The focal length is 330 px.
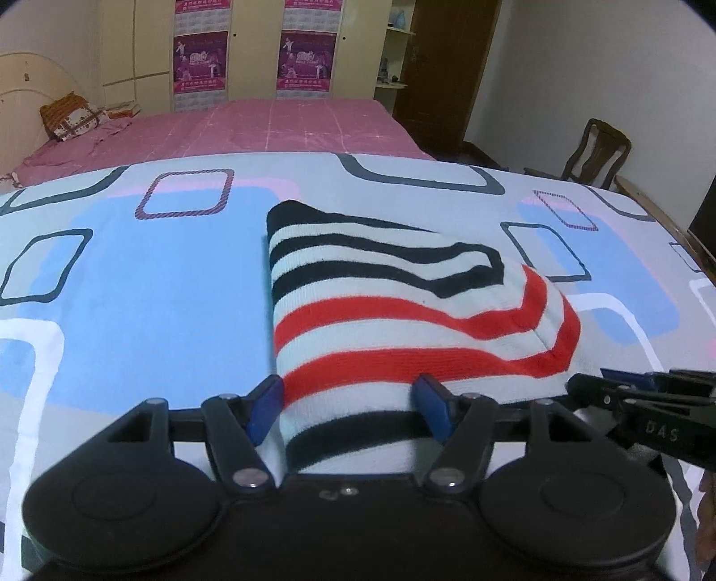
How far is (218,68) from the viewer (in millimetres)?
1709

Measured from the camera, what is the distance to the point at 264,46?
1.683 metres

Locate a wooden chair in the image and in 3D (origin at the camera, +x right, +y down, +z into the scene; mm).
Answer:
[600, 152], at (1651, -999, 1563)

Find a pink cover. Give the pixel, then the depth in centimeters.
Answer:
(278, 125), 118.8 centimeters

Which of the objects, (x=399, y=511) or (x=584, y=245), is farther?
(x=584, y=245)

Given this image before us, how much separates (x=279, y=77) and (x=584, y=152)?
7.165 feet

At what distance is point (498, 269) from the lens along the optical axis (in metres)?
0.234

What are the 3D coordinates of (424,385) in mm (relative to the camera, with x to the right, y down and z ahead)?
(31, 34, 133)

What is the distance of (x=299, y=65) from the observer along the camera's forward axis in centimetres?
185.0

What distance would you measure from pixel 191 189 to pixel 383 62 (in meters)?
2.707

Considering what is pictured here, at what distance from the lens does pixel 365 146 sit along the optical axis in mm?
1109

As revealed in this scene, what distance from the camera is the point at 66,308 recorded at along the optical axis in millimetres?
198

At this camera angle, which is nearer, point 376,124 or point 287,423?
point 287,423

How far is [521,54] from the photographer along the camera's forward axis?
2.024 meters

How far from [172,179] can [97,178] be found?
0.136 meters

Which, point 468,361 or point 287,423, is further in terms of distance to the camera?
point 468,361

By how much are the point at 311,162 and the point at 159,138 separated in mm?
1212

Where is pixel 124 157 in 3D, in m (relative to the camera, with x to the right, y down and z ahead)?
(-0.904, -0.586, 1.010)

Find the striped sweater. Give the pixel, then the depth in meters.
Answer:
(385, 313), 0.180 meters

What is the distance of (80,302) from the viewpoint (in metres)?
0.205
